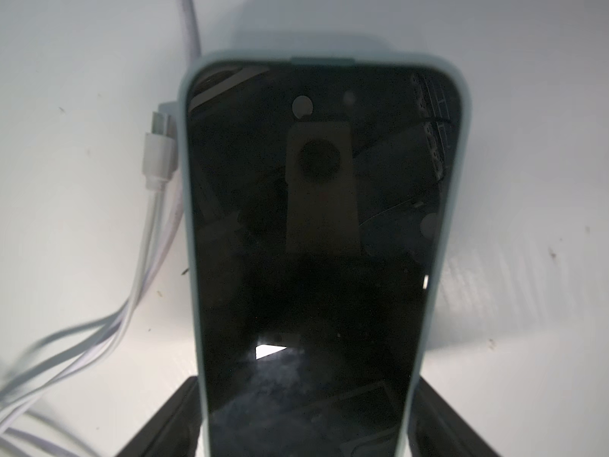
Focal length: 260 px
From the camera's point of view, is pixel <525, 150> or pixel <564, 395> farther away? pixel <564, 395>
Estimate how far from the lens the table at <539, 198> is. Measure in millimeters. 89 mm
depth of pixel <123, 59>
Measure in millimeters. 89 mm
